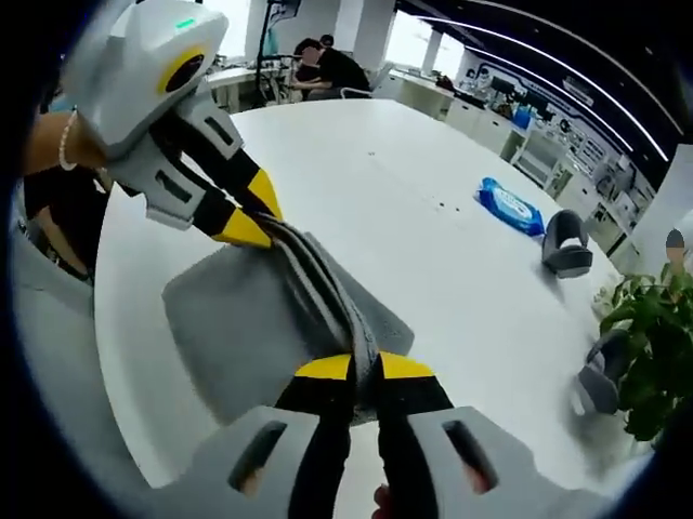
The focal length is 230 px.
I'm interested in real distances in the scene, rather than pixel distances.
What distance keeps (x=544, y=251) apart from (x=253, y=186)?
1.692 feet

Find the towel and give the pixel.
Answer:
(238, 346)

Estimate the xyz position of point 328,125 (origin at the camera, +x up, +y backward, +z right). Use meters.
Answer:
(0.353, -0.562, -0.081)

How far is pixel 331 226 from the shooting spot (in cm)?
30.7

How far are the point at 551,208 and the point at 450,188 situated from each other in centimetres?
46.5

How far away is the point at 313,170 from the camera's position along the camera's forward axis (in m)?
0.39

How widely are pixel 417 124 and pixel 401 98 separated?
8.441ft

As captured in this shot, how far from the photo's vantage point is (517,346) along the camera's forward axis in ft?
0.75

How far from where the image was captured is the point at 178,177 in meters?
0.10

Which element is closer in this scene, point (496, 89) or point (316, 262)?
point (316, 262)

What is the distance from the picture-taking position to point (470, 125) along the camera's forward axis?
207.6cm

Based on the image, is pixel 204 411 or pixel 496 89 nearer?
pixel 204 411

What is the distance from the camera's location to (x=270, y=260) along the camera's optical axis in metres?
0.17

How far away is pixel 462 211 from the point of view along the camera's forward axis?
39.4cm

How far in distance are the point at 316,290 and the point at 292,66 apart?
252.7 cm

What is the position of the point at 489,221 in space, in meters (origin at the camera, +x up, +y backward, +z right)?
(0.063, -0.396, 0.260)

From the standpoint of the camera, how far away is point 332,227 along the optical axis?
306 mm

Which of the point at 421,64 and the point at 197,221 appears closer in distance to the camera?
the point at 197,221
